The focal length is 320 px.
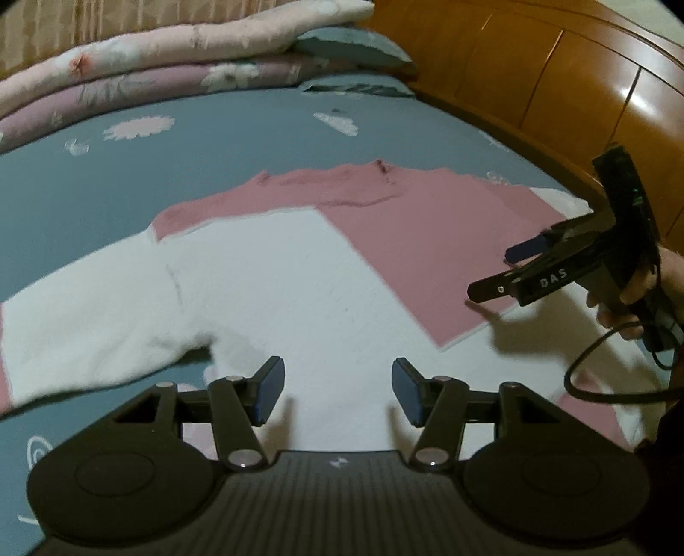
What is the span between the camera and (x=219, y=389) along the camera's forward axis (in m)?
0.09

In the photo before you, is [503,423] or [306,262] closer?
[503,423]

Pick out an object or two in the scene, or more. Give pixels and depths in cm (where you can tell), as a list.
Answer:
- wooden headboard (555, 85): 58.5 cm
- black cable (613, 397)

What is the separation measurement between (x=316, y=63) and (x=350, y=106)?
268mm

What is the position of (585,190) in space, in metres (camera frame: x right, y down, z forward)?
(0.641, -0.253, 0.613)

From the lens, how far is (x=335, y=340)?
22.4cm

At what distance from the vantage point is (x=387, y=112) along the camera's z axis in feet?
2.42

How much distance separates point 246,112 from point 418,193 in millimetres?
420

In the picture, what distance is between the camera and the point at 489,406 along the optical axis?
0.09m

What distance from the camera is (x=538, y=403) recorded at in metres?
0.08

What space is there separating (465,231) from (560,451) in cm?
34.5

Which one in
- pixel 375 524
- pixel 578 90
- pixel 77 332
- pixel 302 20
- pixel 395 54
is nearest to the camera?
pixel 375 524

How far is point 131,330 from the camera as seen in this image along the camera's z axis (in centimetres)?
19.1

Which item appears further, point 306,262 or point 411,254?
point 411,254

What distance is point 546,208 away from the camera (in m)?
0.48

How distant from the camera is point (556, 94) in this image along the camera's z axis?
595mm

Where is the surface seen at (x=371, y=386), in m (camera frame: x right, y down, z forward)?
(0.022, 0.064, 0.202)

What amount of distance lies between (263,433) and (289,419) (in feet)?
0.06
